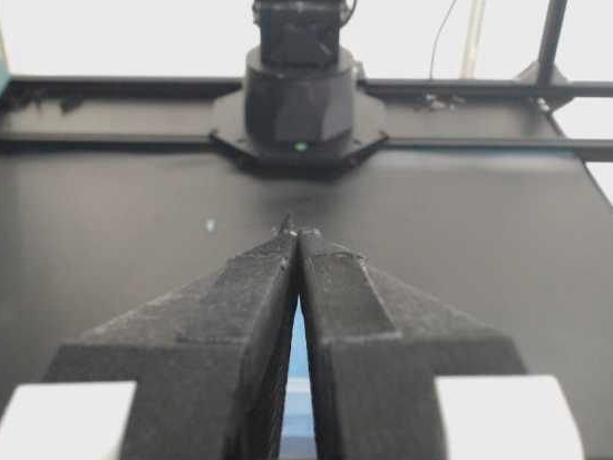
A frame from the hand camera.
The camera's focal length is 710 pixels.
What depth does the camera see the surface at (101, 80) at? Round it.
94 centimetres.
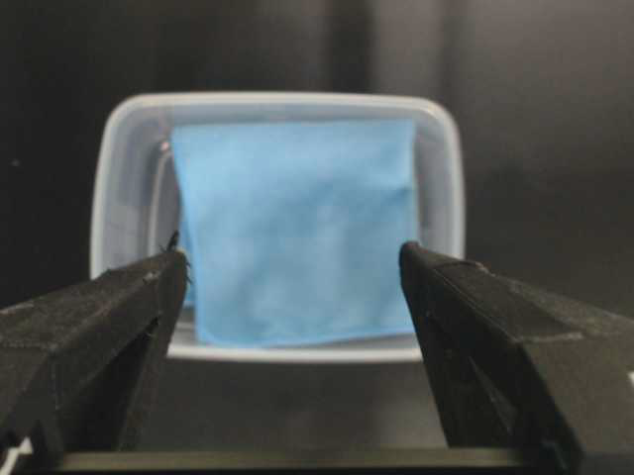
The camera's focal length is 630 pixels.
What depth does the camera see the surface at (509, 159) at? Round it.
43 centimetres.
